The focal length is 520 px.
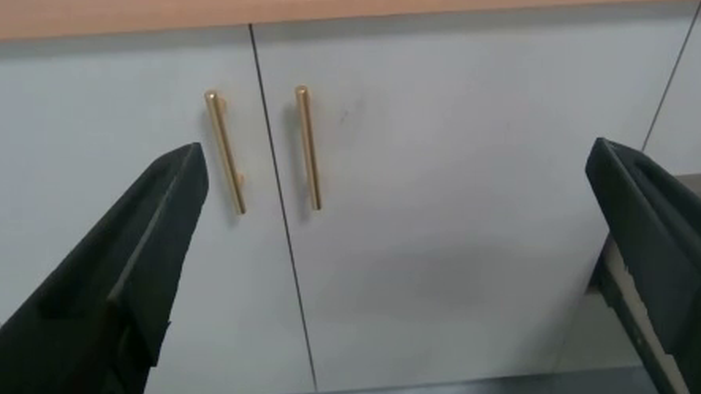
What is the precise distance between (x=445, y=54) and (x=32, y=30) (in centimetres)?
33.7

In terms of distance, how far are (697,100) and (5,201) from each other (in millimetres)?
715

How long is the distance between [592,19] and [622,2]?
2.8 centimetres

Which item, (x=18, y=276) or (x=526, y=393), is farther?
(x=526, y=393)

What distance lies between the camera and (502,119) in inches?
20.28

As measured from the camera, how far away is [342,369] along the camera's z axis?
0.833 metres

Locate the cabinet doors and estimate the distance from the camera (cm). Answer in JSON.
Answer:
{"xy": [380, 222], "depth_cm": 60.3}

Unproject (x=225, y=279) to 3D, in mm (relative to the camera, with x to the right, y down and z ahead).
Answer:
(-155, 102, 650)

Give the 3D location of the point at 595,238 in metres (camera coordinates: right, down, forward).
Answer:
(0.313, 0.053, 0.660)

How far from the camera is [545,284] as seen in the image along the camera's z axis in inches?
28.27

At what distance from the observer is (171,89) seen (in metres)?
0.459

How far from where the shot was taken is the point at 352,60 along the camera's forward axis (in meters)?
0.453

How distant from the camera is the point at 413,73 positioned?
0.469 m

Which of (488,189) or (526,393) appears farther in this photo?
(526,393)

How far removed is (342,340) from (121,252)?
2.323ft

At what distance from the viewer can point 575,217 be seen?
63.0cm

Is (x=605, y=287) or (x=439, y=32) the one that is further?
(x=605, y=287)

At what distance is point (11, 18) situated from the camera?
1.312ft
